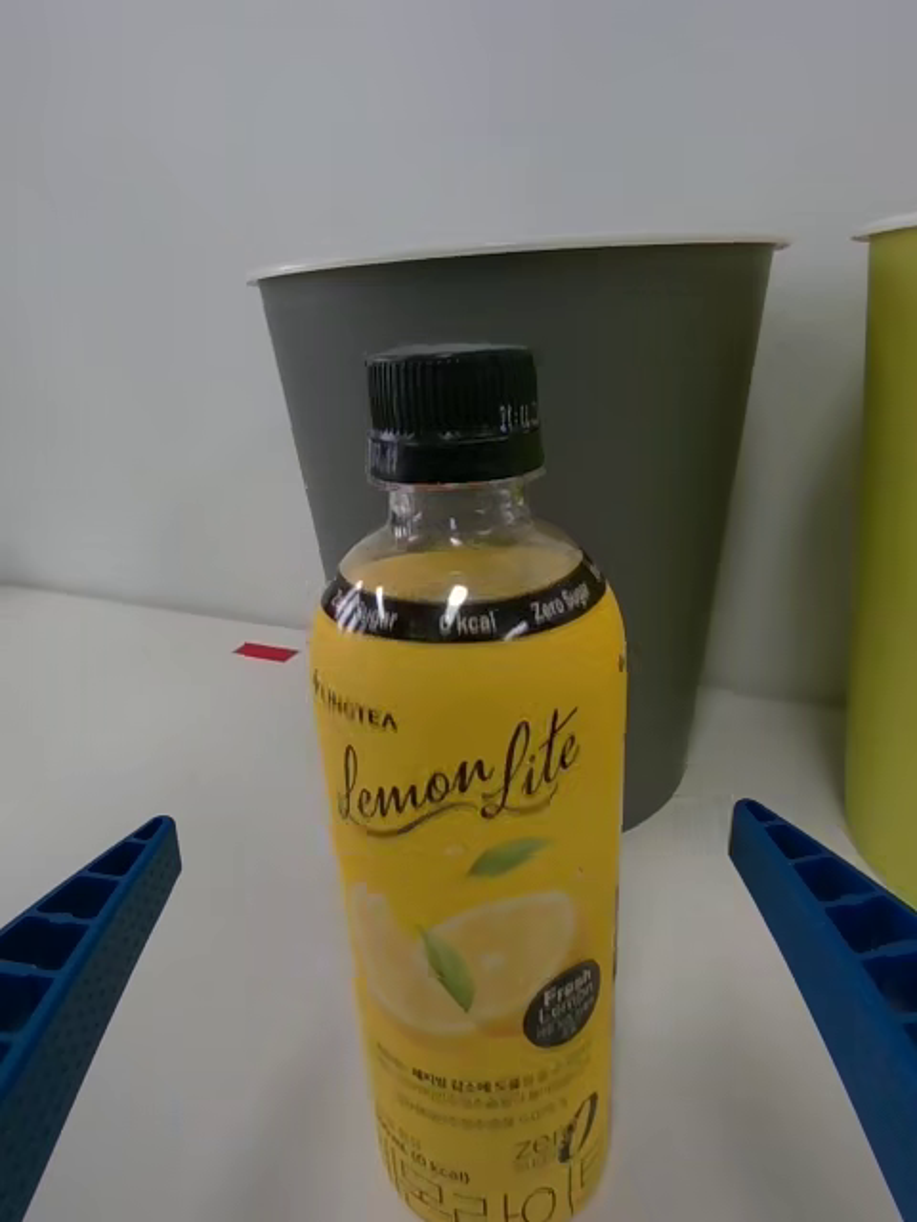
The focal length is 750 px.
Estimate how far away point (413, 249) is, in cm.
40.3
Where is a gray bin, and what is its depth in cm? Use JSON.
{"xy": [575, 499], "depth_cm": 25.0}
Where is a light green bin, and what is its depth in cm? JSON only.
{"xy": [885, 556], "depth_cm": 25.1}
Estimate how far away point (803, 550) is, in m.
0.39
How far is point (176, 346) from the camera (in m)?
0.49
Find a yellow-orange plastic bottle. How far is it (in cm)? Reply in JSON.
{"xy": [480, 841], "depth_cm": 13.1}
